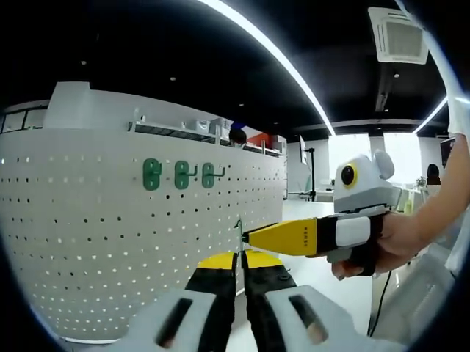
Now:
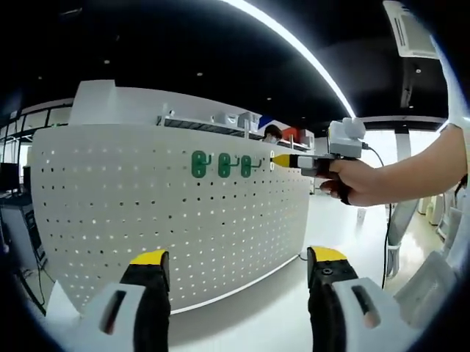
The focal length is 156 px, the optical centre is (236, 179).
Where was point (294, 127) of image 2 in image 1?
[266, 133]
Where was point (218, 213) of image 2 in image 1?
[177, 230]
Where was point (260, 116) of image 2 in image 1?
[232, 122]
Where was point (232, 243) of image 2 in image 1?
[197, 261]
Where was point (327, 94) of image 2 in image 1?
[300, 100]
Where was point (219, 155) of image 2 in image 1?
[176, 163]
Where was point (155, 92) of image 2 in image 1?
[128, 96]
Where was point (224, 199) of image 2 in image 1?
[183, 213]
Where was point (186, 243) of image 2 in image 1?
[144, 265]
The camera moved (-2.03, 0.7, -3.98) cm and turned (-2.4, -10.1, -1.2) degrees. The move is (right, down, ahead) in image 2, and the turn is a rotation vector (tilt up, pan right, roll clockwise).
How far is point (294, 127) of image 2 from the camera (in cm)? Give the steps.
Same point in image 1: (266, 133)
Lens distortion: small
Without the rotation = (266, 133) rotated by (2.4, 10.1, 1.2) degrees = (298, 124)
Shift in x = 298 - 294 = 4 px, too small to triangulate
Depth by eye ≈ 444.9 cm
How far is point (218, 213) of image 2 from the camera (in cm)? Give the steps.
Same point in image 1: (177, 230)
Lens distortion: too large to triangulate
Depth by eye ≈ 28.3 cm
